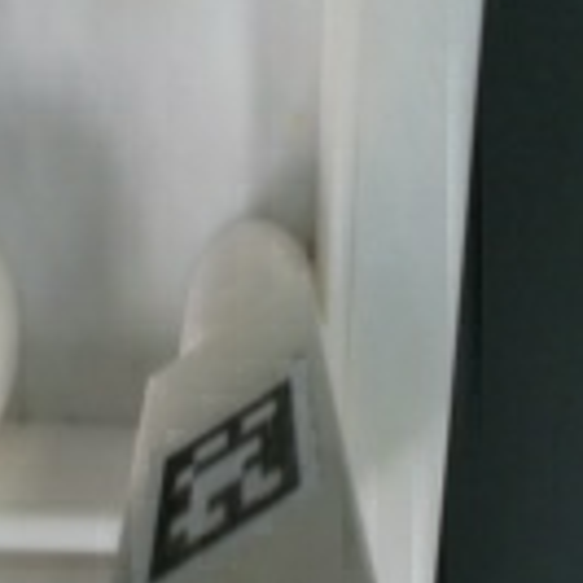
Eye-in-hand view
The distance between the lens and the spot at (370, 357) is 13.4 cm.
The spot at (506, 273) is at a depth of 16.3 cm.
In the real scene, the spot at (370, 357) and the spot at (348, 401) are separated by 0.7 cm, point to point.
